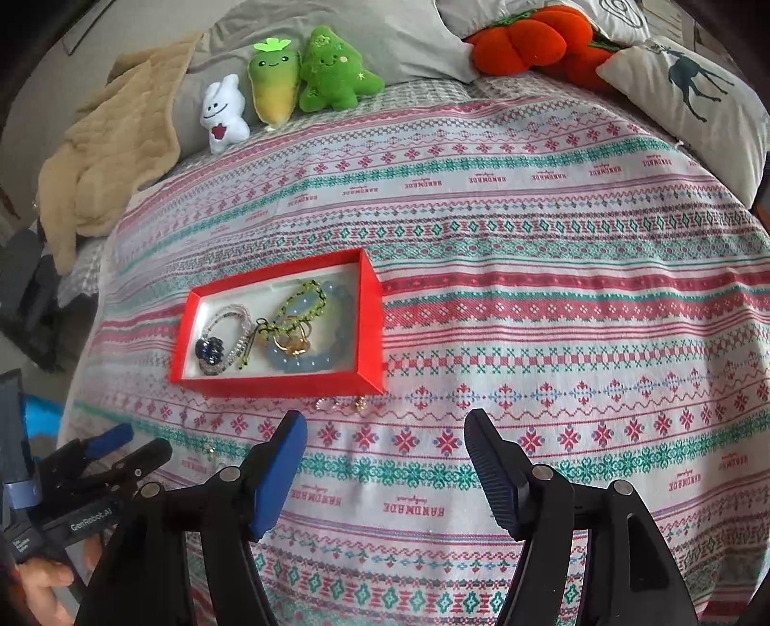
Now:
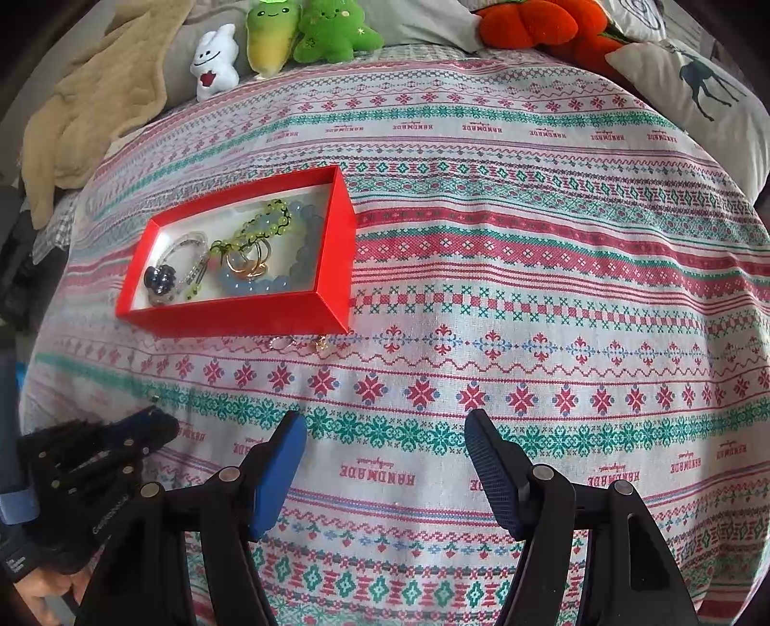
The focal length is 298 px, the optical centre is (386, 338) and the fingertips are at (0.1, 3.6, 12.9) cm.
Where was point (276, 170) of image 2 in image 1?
[302, 237]
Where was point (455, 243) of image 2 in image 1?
[470, 307]
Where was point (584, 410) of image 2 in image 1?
[586, 445]
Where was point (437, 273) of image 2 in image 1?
[455, 337]
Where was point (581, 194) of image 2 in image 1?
[583, 237]
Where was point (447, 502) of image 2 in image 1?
[472, 527]
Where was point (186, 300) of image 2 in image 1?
[238, 371]
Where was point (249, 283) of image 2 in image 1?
[296, 358]
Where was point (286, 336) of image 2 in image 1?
[330, 398]
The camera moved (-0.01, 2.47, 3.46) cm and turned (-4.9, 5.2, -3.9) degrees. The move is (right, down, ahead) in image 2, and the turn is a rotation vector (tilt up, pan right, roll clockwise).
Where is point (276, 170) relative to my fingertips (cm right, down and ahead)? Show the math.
Same point in image 1: (302, 237)
Lens distortion: too large to triangulate
Estimated depth ≈ 24.1 cm
Right of the camera ≈ -10.7 cm
Down from the camera ≈ -16.4 cm
From the fingertips = (right, down, depth) − fingertips = (-10.7, -16.4, 24.1) − (0.1, 3.6, 12.9) = (-10.8, -20.0, 11.2) cm
Would the fingertips close on that exact spot? no
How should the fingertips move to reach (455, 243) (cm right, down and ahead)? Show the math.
Same point in image 1: (470, 307)
Lens distortion: too large to triangulate
Estimated depth ≈ 18.9 cm
Right of the camera ≈ 4.7 cm
Down from the camera ≈ -6.4 cm
From the fingertips = (right, down, depth) − fingertips = (4.7, -6.4, 18.9) − (0.1, 3.6, 12.9) = (4.6, -10.0, 6.0) cm
Would the fingertips close on that exact spot? no
